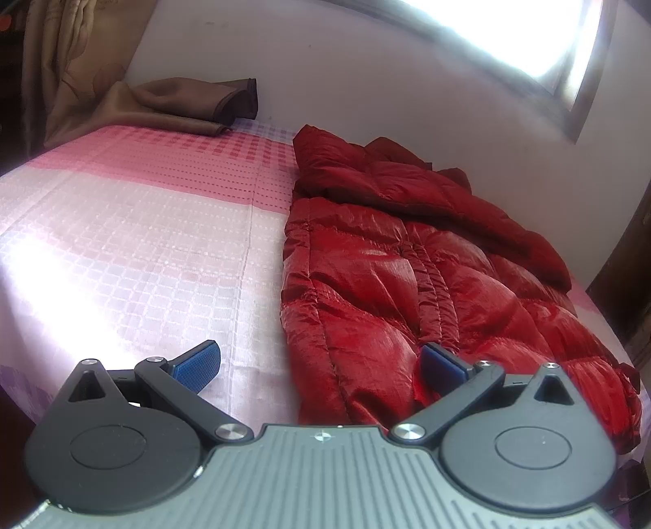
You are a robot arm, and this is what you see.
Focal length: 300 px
Depth order question: does the spot at pixel (79, 149) come after the shiny red puffer jacket located at (390, 277) going away from the camera? Answer yes or no.
yes

Find the bed sheet and give the pixel.
(134, 243)

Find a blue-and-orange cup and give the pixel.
I don't see the blue-and-orange cup anywhere in the frame.

